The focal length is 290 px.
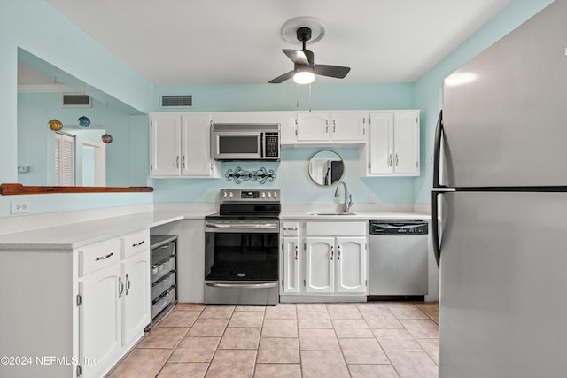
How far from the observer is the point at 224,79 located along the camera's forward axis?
3.58 meters

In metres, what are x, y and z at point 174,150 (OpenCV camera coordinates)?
(-1.29, -0.46, 3.42)

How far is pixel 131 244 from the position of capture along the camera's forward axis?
2.11 m

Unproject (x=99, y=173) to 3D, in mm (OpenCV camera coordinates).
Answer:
(-3293, -270, 5168)

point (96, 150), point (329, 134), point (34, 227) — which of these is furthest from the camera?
point (96, 150)

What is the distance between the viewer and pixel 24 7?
6.40ft

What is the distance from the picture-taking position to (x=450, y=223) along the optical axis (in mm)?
1263

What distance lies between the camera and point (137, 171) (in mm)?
3646

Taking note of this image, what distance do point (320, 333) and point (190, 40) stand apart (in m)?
2.85

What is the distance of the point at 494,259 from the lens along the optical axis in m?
1.01

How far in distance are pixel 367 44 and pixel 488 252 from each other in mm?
2317

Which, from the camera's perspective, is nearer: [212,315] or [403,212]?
[212,315]

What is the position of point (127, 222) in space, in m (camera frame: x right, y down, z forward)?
(-1.36, 0.29, 2.50)

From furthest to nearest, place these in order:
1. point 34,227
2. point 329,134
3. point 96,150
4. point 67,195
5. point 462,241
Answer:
point 96,150
point 329,134
point 67,195
point 34,227
point 462,241

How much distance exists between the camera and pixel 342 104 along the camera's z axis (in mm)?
3734

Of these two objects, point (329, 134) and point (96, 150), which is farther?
point (96, 150)

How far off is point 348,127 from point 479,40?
1.40 meters

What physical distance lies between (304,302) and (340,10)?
274 cm

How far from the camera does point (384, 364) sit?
6.65 feet

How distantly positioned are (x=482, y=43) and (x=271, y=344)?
3.06 metres

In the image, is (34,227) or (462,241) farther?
(34,227)

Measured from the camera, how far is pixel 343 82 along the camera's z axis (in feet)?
12.1

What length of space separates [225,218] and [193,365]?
1.39m
